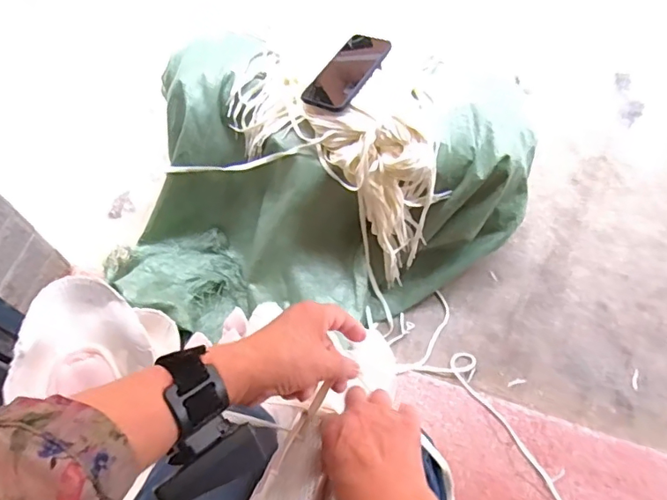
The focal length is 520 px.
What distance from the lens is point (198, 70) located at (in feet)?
3.054

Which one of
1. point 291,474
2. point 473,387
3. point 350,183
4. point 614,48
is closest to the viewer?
point 291,474

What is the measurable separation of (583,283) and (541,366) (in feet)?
0.711

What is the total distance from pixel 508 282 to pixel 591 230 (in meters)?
0.238

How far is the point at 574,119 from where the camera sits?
49.82 inches

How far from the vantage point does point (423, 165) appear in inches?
31.05

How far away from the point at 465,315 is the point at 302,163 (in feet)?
1.387

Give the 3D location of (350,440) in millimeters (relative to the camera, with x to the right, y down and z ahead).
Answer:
(12, 139, 379)

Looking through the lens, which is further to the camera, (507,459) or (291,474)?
(507,459)

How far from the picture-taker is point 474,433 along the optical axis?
86.6 cm

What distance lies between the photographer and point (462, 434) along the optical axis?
0.863 metres

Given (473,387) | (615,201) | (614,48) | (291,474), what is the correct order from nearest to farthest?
(291,474)
(473,387)
(615,201)
(614,48)

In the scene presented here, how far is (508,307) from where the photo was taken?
3.310 feet

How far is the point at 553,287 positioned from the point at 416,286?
0.934 ft

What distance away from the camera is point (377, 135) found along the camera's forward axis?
0.798 meters

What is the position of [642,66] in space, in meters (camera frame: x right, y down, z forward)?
(0.848, -0.504, 1.424)

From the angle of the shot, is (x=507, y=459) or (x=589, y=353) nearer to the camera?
(x=507, y=459)

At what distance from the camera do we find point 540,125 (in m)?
1.238

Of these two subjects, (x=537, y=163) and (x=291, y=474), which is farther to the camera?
(x=537, y=163)

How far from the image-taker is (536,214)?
1118 mm

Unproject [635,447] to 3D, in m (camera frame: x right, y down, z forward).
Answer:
(0.495, 0.324, 0.851)

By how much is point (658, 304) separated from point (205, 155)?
0.908 meters

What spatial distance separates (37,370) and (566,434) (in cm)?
79.0
